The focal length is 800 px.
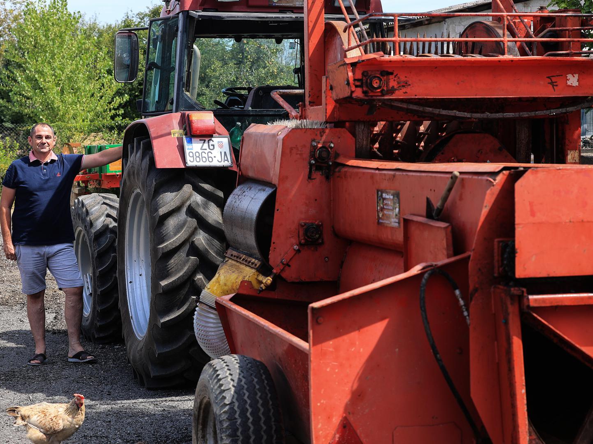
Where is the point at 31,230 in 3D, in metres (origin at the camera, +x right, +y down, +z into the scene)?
(-1.97, 0.07, 5.96)

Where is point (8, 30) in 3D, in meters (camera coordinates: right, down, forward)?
(-12.75, -8.51, 35.44)

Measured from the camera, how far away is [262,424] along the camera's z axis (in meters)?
2.96

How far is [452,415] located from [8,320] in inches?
231

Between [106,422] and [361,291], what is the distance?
2.47m

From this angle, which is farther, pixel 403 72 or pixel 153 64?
pixel 153 64

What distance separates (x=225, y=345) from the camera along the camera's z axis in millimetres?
4100

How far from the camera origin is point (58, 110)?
21877 mm

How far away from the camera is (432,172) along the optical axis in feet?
9.43

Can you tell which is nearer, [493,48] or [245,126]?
[493,48]

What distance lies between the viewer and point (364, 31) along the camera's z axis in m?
3.70

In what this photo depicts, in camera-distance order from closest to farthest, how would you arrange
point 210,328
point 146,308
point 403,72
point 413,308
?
point 413,308 → point 403,72 → point 210,328 → point 146,308

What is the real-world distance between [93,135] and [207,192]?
67.0 feet

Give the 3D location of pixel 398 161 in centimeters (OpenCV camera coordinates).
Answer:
(50, -30, 392)

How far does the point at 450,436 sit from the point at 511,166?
91cm

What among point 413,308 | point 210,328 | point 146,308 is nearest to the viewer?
point 413,308

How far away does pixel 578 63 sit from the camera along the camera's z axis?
3620 millimetres

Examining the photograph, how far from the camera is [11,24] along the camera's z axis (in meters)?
36.3

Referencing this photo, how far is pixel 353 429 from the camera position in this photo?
258 cm

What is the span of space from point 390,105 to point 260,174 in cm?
86

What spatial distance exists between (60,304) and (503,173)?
651 cm

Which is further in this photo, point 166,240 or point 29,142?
point 29,142

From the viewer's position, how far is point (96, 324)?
6.52 metres
